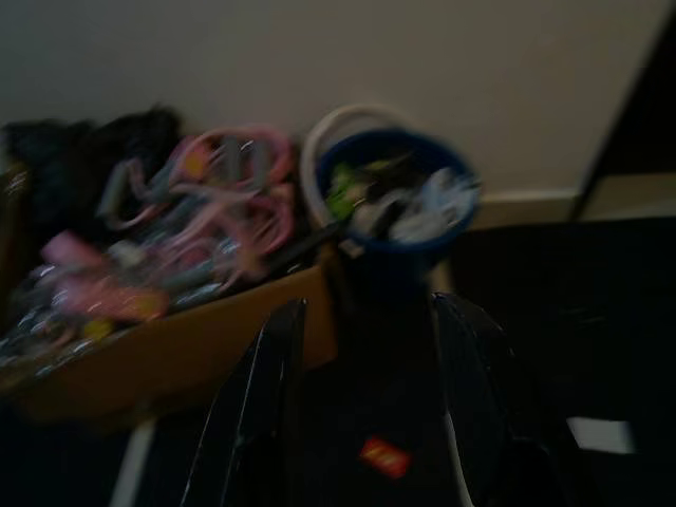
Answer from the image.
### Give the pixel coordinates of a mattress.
I can't find the mattress in this picture.

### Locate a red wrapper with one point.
(382, 456)

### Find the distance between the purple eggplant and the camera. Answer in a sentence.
I can't answer that: there isn't a purple eggplant in the photo.

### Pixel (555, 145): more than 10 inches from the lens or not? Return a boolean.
True

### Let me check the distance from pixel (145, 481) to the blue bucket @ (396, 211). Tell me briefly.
Looks like 26.8 inches.

